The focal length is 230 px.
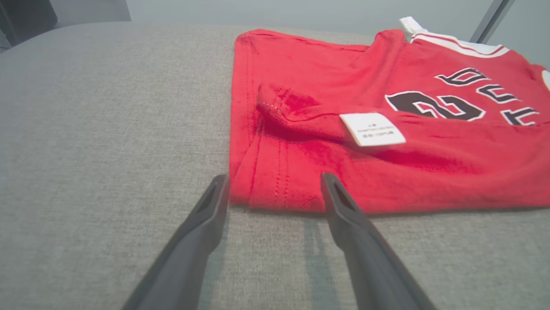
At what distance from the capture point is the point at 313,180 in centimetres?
12.3

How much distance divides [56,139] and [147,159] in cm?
7.0

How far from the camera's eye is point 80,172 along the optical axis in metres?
0.13

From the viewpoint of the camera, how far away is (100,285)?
4.00 inches

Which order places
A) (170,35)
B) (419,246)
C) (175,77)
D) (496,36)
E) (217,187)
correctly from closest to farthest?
(217,187) → (419,246) → (175,77) → (170,35) → (496,36)

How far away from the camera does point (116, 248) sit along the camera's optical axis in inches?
4.37

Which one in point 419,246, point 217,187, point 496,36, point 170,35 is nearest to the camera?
point 217,187

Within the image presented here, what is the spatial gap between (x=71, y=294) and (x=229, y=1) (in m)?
0.61

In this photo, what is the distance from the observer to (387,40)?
0.798ft

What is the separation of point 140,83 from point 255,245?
171 millimetres

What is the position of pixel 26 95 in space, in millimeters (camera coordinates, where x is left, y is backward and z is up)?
(208, -181, 50)

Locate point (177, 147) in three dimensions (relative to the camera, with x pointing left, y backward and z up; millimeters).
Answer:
(64, -150, 5)

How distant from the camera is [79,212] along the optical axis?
120mm

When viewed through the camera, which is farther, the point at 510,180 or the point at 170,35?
the point at 170,35

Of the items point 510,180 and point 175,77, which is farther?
point 175,77

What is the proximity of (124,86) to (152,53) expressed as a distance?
0.07m

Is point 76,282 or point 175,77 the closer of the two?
point 76,282

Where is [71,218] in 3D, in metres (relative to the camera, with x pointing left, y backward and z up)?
(0.106, -0.118, -0.033)

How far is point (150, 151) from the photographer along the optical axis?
0.15 m

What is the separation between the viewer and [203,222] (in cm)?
7.8

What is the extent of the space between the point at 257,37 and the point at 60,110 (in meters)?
0.19

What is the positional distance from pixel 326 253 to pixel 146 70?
216 mm

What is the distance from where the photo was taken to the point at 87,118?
163 mm
